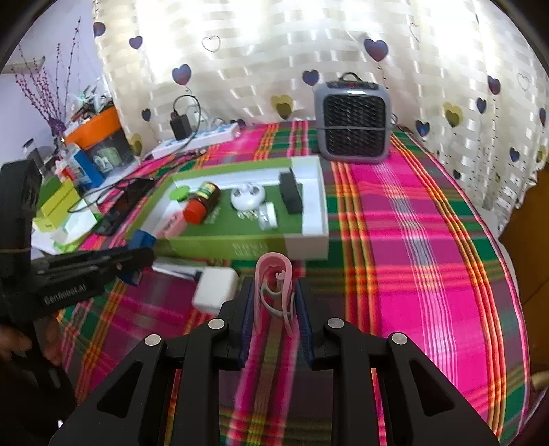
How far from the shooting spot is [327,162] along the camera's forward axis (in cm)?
32.1

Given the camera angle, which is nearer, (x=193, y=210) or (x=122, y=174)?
(x=193, y=210)

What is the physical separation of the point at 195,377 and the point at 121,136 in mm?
688

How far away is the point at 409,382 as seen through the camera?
1.64 inches

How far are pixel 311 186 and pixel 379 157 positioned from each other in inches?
4.92

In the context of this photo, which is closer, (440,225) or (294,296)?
(294,296)

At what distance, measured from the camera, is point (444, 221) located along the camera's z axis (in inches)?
7.75

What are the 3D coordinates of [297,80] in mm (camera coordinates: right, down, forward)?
(61, -374, 429)

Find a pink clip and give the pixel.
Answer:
(275, 292)

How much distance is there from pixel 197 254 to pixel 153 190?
0.245m

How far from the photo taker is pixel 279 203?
264 millimetres

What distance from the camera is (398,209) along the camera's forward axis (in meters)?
0.225

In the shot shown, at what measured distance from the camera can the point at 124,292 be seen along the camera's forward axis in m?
0.203

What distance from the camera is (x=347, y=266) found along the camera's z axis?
7.31 inches

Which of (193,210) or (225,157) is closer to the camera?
(193,210)

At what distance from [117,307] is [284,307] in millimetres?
209

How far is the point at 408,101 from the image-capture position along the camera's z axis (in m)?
0.372

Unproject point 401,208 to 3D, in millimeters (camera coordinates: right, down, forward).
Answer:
(159, -27, 225)
